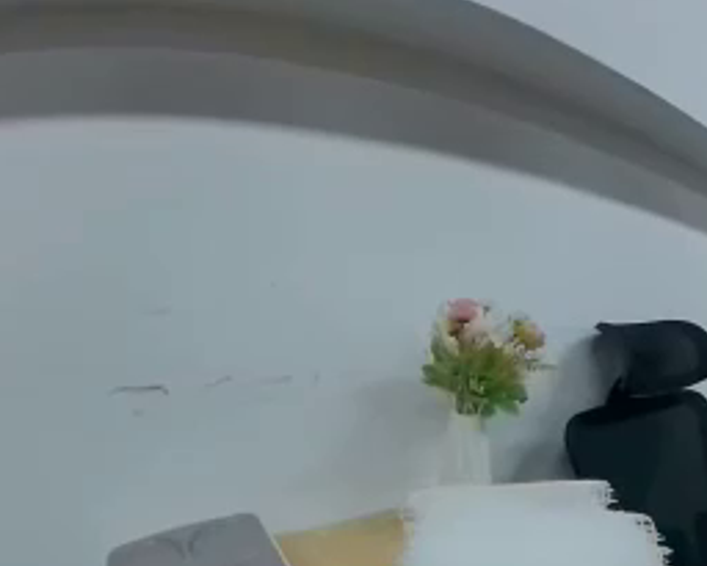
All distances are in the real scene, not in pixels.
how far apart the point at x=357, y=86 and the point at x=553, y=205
413 millimetres
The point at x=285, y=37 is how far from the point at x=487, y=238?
452 millimetres
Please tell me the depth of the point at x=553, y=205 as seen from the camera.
757 millimetres
